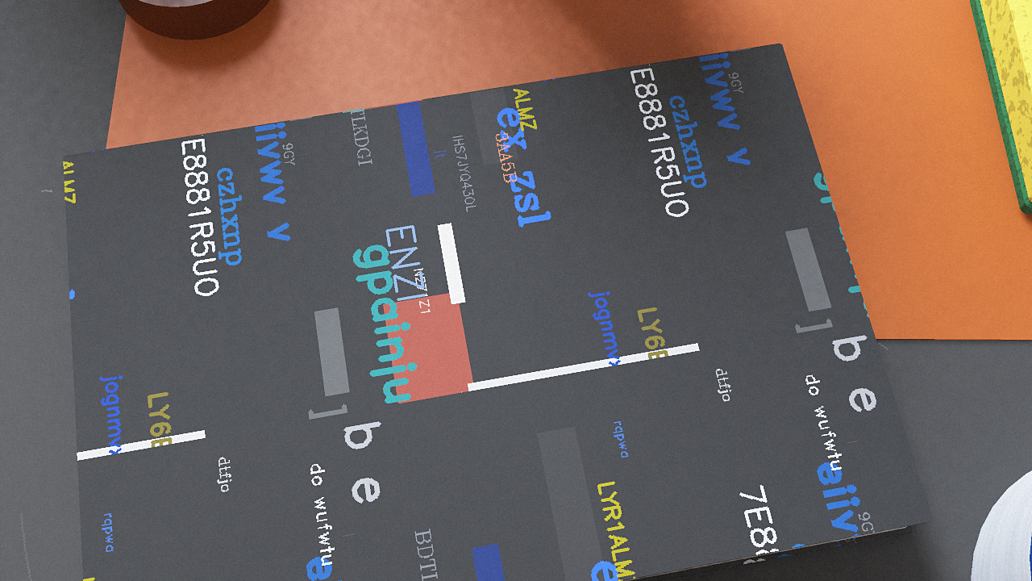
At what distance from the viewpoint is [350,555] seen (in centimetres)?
31.2

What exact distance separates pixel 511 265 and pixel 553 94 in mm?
60

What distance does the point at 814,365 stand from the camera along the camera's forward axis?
33.3cm

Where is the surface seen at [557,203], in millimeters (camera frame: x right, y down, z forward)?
(13, -26, 351)

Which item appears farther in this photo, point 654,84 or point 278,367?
point 654,84

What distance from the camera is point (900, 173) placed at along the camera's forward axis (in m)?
0.377

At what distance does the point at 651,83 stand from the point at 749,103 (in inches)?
1.24

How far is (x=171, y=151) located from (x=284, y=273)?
5.6 centimetres

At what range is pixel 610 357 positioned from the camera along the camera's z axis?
0.333 m

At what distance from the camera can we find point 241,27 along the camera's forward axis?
0.396 metres

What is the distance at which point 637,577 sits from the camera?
31.0cm

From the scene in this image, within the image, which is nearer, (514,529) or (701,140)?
(514,529)

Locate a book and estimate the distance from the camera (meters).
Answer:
(480, 340), 0.335 meters

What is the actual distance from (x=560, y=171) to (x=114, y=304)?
0.457 ft

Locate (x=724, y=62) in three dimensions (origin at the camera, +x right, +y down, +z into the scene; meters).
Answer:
(0.067, -0.073, 0.370)

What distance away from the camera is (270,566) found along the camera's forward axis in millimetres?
311

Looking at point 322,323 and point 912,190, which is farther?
point 912,190

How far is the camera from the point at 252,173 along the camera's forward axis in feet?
1.163
